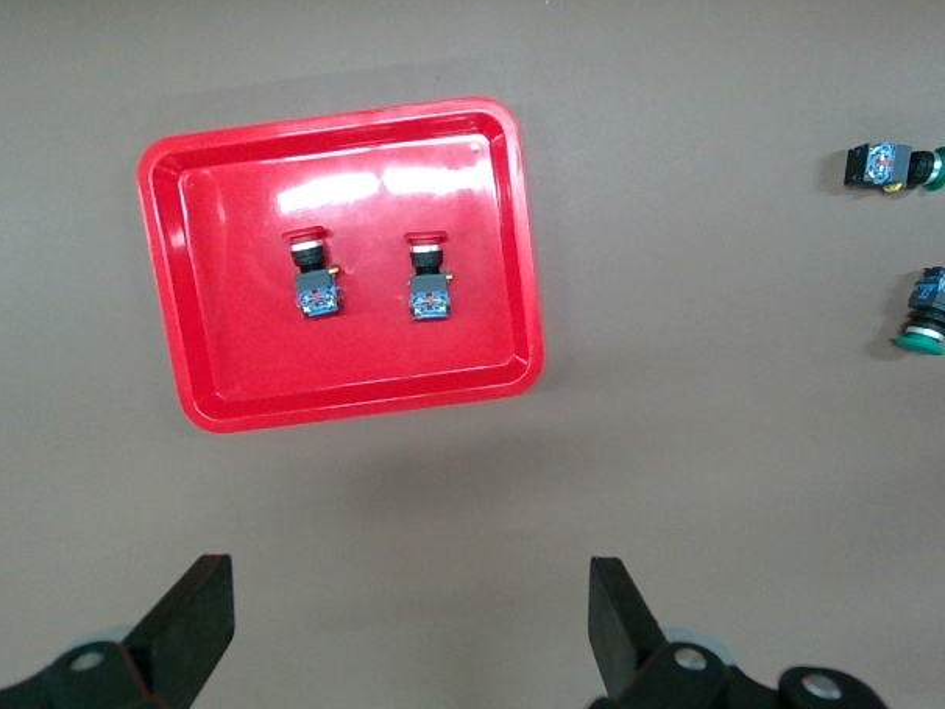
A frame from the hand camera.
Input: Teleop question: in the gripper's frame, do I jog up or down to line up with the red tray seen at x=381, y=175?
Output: up
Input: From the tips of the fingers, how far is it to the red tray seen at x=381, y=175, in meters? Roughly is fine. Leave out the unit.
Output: 0.44
